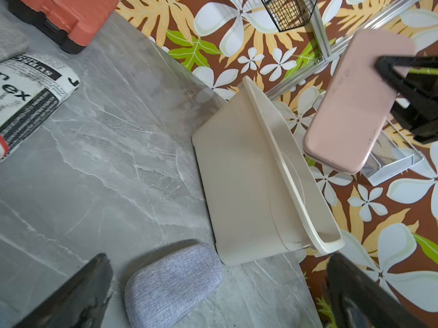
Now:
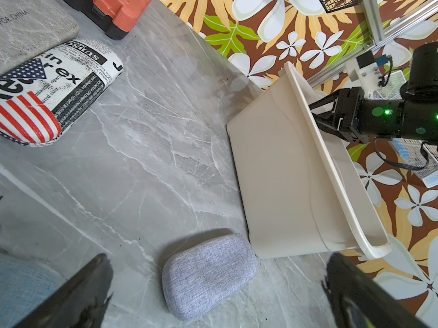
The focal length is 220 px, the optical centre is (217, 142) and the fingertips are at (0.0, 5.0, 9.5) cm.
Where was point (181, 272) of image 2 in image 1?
[144, 287]
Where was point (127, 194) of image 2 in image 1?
[85, 213]
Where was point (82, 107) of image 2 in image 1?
[33, 125]
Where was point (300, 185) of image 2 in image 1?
[260, 190]
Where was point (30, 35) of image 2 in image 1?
out of view
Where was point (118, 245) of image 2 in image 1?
[75, 267]
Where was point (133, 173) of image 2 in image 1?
[92, 190]
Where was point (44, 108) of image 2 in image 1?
out of view
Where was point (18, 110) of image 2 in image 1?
out of view
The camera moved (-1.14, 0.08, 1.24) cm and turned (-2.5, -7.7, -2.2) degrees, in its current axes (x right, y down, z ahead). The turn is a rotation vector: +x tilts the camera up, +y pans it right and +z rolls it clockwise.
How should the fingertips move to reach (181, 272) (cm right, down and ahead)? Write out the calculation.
Same point in image 1: (144, 287)
Lens distortion: small
Corrected for the turn = (144, 287) rotated by (2.5, 7.7, 2.2) degrees = (172, 267)
Parallax in x = 172 - 181 = -9 px, too small to triangulate
Depth ~ 23.0 cm
Right of the camera ~ -3.9 cm
Down from the camera ~ 12.8 cm
Offset = (right, down, depth) - fingertips = (-3.9, 12.8, 23.0) - (0.0, 5.0, 9.5) = (-3.9, 7.8, 13.5) cm
Would closing now pinch that exact spot? no
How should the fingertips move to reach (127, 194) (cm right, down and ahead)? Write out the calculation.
Same point in image 1: (85, 213)
Lens distortion: small
Corrected for the turn = (85, 213) rotated by (2.5, 7.7, 2.2) degrees = (122, 194)
Parallax in x = 122 - 127 = -5 px, too small to triangulate
Depth ~ 25.2 cm
Right of the camera ~ -10.4 cm
Down from the camera ~ 5.6 cm
Offset = (right, down, depth) - fingertips = (-10.4, 5.6, 25.2) - (0.0, 5.0, 9.5) = (-10.4, 0.6, 15.7) cm
Would closing now pinch that exact spot? no
